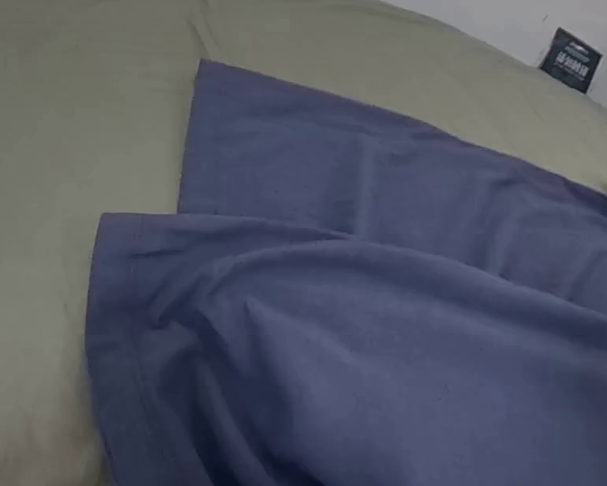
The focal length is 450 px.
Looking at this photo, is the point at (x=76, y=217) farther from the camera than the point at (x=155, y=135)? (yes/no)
no
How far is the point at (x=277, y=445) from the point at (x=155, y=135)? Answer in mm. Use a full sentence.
Between the point at (x=277, y=445) and the point at (x=155, y=135), the distance is 201 millimetres.
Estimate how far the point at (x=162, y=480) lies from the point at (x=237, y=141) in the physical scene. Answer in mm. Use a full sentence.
A string stretched from the point at (x=237, y=141) to the point at (x=162, y=480) would measure 213 millimetres.
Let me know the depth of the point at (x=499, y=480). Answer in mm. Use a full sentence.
Seen from the camera, the point at (x=499, y=480) lies at a depth of 168 millimetres.
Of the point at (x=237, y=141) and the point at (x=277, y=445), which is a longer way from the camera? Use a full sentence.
Between the point at (x=237, y=141) and the point at (x=277, y=445), the greater distance from the camera belongs to the point at (x=237, y=141).
